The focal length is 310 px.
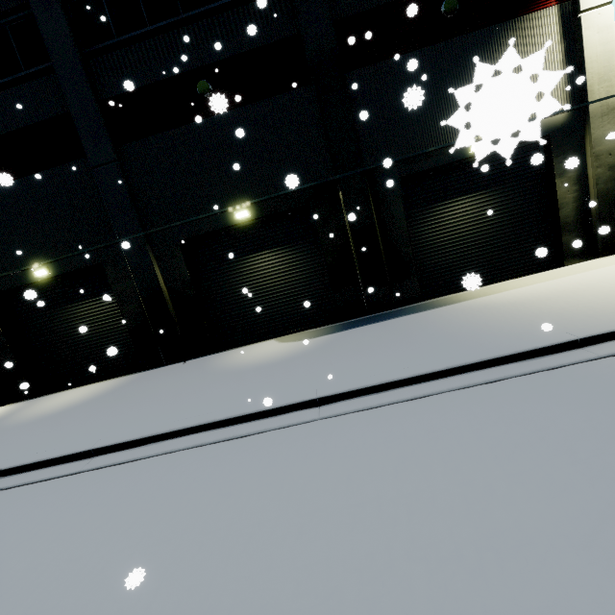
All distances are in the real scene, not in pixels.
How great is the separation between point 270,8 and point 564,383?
41.6 ft

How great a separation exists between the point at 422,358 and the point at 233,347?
778cm

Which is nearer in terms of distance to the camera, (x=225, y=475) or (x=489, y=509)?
(x=489, y=509)

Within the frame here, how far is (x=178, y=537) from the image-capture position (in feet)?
13.1

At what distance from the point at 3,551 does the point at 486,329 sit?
9664 mm

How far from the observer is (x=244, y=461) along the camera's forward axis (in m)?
5.18

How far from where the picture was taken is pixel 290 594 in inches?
117

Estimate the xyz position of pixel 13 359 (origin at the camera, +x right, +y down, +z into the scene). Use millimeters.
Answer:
(-11784, 2102, 12344)

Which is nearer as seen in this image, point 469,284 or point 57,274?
point 469,284

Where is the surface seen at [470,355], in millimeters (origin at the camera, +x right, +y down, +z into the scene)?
(3215, 939, 6070)

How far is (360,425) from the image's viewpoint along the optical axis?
5.29 meters

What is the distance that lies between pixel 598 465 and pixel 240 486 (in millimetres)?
4494

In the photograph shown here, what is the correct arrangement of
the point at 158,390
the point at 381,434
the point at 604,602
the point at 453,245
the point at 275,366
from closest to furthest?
the point at 604,602
the point at 381,434
the point at 275,366
the point at 158,390
the point at 453,245

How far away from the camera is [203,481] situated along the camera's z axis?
16.3ft

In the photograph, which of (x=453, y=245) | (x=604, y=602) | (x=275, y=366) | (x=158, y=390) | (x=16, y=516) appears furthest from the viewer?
(x=453, y=245)

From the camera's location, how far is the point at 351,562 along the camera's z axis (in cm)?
310

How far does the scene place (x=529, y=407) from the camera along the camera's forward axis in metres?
4.61

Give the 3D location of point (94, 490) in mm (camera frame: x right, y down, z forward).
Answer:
(-3831, 3295, 5535)

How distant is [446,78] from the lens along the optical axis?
32.0 ft

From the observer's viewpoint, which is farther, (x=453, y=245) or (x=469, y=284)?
(x=453, y=245)

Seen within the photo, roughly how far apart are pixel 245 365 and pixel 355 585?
22.5 ft

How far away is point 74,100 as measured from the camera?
1014cm

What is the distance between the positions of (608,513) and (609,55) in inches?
514
